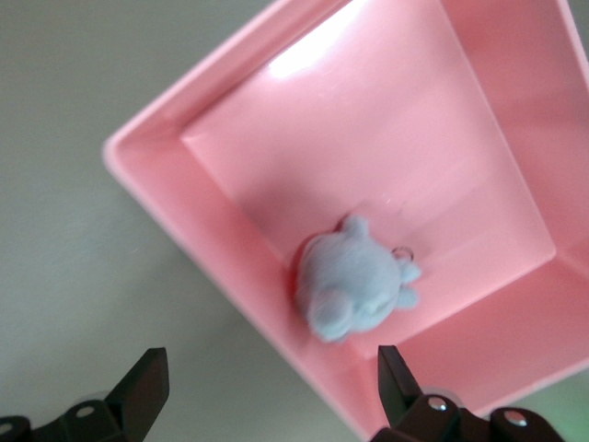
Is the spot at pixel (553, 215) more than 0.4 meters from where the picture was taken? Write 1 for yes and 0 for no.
0

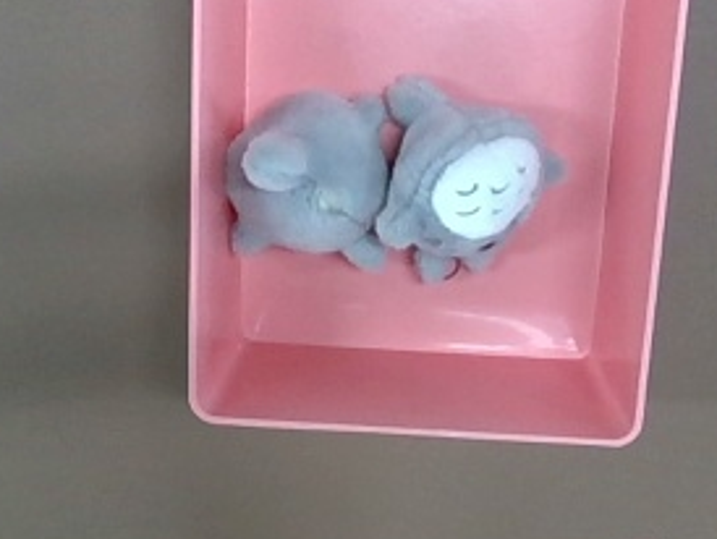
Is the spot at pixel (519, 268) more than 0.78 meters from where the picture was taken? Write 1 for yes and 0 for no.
0

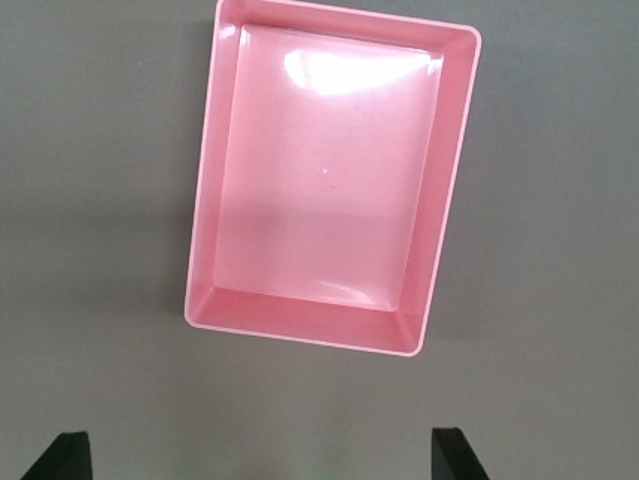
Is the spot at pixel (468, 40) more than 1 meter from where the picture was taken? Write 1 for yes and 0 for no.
0

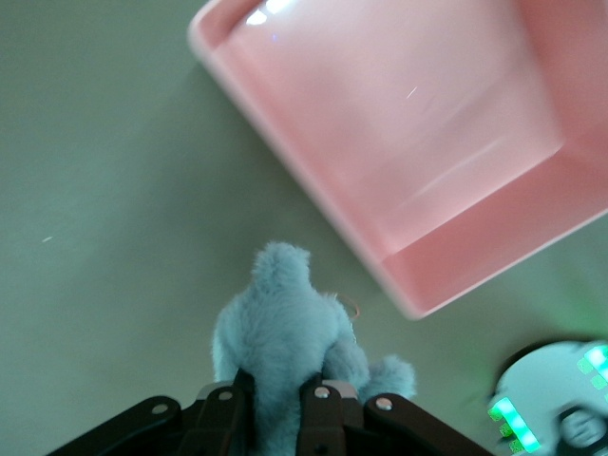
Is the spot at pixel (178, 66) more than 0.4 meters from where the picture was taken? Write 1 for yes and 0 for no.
0

